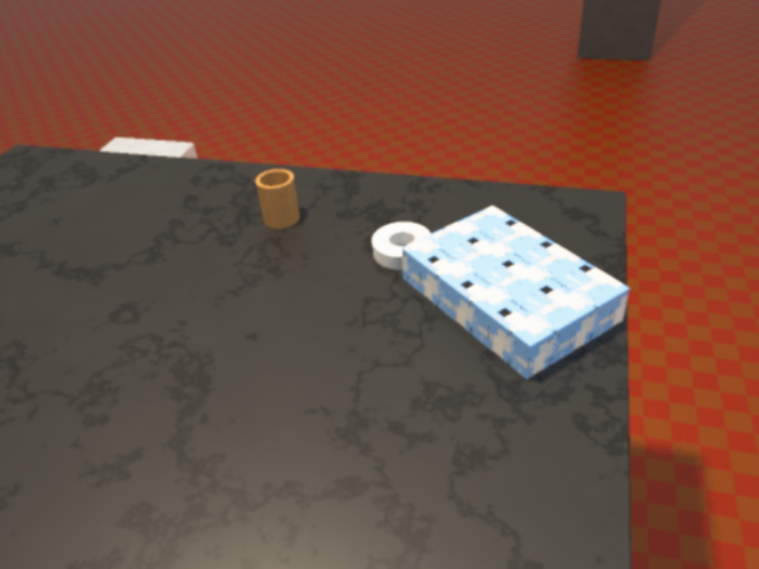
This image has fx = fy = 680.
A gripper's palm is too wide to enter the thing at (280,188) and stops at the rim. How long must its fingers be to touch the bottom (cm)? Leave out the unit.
5.7
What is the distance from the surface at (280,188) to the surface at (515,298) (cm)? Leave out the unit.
33.1
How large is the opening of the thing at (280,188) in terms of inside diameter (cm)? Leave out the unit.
3.8
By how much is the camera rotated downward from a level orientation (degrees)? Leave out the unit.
38
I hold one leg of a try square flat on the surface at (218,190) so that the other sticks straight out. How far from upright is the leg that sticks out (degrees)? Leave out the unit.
0
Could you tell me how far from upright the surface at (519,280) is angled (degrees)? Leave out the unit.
90
